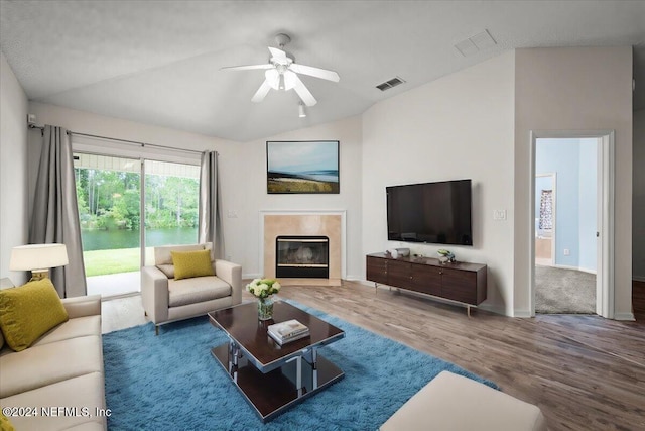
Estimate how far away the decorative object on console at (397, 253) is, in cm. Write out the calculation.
Endpoints: (387, 253), (410, 249)
Actual size ≈ 34.3 cm
Apparent size = √((410 - 387)² + (253 - 249)²) = 23 px
Focal length ≈ 280 px
Distance = focal length · actual size / apparent size = 280 · 34.3 / 23 = 417.6 cm
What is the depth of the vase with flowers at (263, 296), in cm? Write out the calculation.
Endpoints: (263, 277), (263, 320)
Actual size ≈ 36.2 cm
Apparent size = 320 - 277 = 43 px
Distance = focal length · actual size / apparent size = 280 · 36.2 / 43 = 235.7 cm
